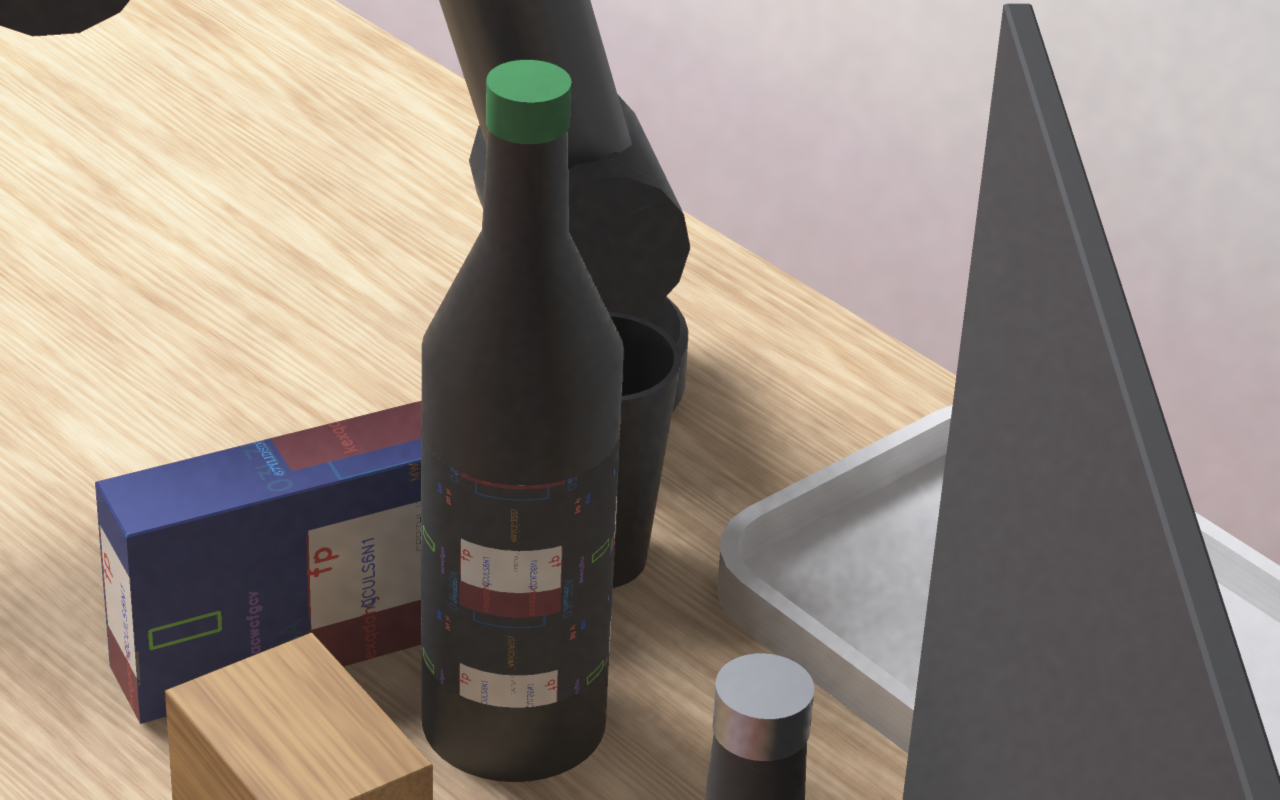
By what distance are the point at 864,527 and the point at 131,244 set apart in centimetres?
41.6

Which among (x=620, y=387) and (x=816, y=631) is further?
(x=816, y=631)

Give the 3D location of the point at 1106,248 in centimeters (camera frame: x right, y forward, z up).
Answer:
(11.3, 72.9, 3.7)

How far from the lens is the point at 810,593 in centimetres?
130.8

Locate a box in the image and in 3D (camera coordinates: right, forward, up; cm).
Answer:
(263, 553), at (-15.1, 120.5, -6.1)

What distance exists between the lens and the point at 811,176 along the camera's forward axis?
166.2cm

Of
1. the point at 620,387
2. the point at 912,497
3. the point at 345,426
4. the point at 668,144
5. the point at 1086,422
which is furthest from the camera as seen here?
the point at 668,144

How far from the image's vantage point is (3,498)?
134.3 centimetres

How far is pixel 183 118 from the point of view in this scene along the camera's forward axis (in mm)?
1616

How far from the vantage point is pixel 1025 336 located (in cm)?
79.6

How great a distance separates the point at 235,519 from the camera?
3.900 ft

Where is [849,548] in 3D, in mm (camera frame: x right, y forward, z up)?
(93, 1335, -66)

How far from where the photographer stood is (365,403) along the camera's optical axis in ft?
4.63

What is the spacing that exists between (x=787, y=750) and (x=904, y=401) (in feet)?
1.77

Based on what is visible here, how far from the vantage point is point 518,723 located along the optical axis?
1.19m

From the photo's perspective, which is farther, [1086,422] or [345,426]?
[345,426]

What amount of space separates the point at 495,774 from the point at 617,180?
0.27 metres
